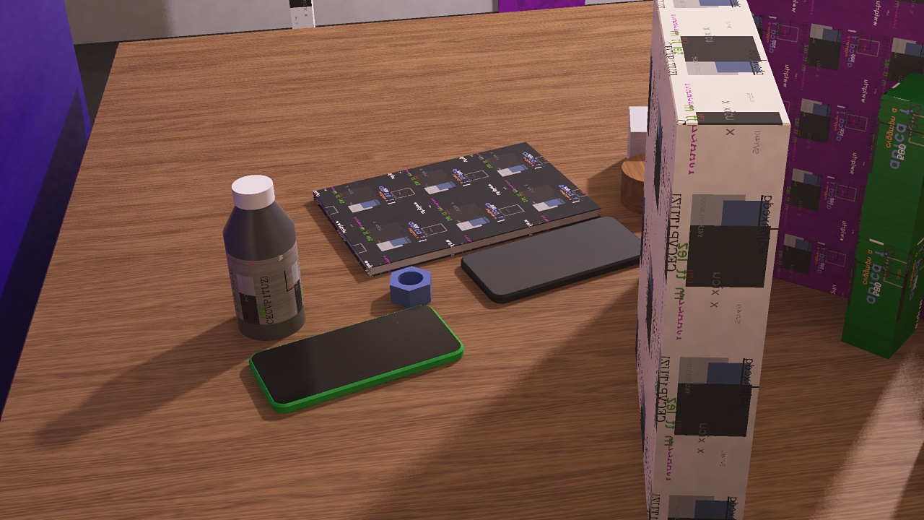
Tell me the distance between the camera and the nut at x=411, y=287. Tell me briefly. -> Estimated at 94.4 cm.
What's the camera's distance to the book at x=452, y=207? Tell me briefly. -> Approximately 106.6 cm.
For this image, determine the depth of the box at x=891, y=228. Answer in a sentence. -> The box at x=891, y=228 sits about 82.3 cm away.
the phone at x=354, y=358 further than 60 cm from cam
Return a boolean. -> true
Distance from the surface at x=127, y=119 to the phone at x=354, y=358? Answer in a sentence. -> The distance is about 53.0 cm.
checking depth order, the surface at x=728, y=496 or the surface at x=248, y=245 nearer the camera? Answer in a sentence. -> The surface at x=728, y=496 is nearer.
